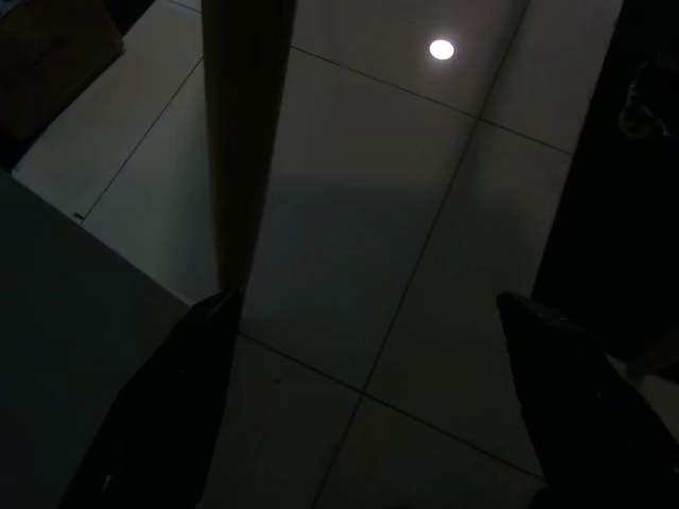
What distance separates the point at <333, 234> from the camera? Tell me briefly.

0.827 m or so.

What's the z-distance of the point at <324, 60> from the camera? Answer in a sentence.

The depth is 0.976 m.

Estimate the camera's range to the point at <605, 65>. Tell me briefly.

0.962 m, roughly.

Which is nearer to us in this shot, the point at <464, 60> or the point at <404, 311>? Answer in a sentence.

It's the point at <404, 311>.

Quick check: how far is the point at <324, 60> from the point at <428, 90>? Tell me briefly.

Estimated: 0.249 m.

From the camera, how far is the point at <428, 90>? Answer in a sentence.

Its depth is about 0.944 m.

How far is the point at <605, 65> away from the point at <404, 311>? Answer in a sentence.

I'd say 0.753 m.

